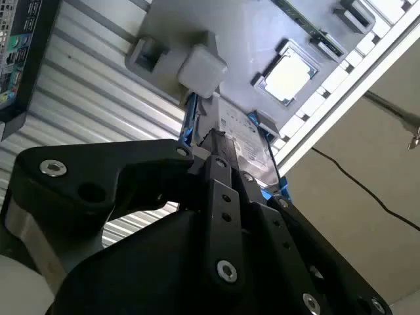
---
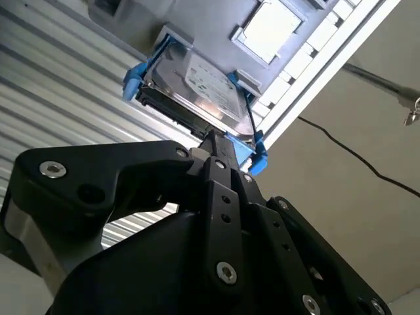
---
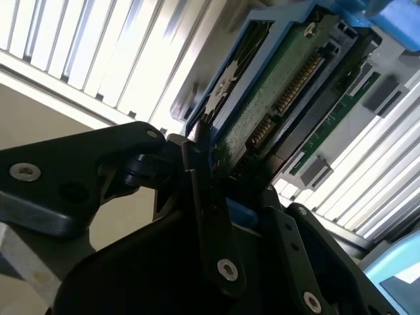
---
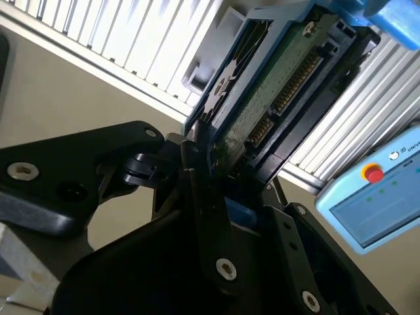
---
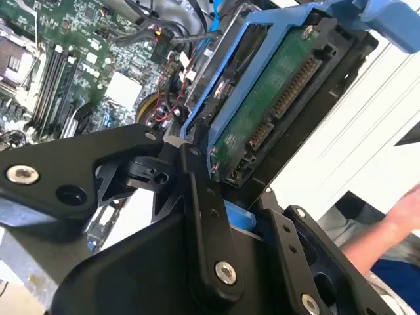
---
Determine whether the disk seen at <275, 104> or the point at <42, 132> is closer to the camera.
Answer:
the disk seen at <275, 104>
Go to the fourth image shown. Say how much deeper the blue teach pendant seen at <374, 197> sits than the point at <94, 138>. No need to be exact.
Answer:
435 mm
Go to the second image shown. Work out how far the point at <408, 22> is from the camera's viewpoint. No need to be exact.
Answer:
1023 mm
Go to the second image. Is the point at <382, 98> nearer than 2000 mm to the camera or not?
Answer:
yes
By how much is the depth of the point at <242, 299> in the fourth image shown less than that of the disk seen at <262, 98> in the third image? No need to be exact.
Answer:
43 mm
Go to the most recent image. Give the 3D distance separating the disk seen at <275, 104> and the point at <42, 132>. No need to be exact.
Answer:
457 mm
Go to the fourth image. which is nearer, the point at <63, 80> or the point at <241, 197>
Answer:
the point at <241, 197>
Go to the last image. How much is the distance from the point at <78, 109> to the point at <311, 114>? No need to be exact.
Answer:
346 mm
